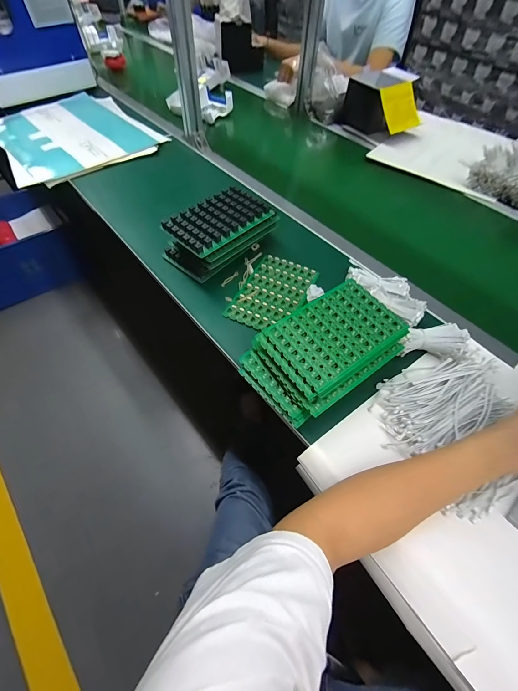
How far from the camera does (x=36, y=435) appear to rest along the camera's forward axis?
1.140 m

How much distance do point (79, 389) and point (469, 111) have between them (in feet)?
8.411

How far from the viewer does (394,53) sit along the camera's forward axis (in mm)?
1087

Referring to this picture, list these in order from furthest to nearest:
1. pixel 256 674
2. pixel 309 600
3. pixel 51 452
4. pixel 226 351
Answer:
pixel 51 452
pixel 226 351
pixel 309 600
pixel 256 674

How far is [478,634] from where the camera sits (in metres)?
0.328

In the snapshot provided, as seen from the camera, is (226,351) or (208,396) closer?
(226,351)

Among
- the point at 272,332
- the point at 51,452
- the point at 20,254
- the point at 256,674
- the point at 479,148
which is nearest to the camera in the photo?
the point at 256,674

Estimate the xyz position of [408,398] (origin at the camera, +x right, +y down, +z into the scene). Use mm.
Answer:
(227, 81, 461)

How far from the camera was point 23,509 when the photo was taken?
99.2cm

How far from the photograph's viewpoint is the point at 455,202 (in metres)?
0.886

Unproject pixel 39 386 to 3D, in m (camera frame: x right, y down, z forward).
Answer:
(-0.902, 0.170, 1.253)

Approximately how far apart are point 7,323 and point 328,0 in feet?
6.082

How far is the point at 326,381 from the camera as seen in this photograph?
1.332 ft

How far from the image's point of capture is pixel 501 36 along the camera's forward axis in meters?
1.434

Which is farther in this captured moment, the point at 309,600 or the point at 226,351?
the point at 226,351

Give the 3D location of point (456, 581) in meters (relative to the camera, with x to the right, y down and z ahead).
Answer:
(0.235, 0.281, 0.355)

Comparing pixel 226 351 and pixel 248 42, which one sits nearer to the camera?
pixel 226 351

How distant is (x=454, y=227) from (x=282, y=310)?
720mm

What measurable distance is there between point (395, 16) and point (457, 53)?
0.857m

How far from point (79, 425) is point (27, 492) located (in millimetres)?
262

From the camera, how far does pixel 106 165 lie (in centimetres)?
82.2

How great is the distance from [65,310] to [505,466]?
1662 millimetres

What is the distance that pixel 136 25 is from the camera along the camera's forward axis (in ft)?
5.006
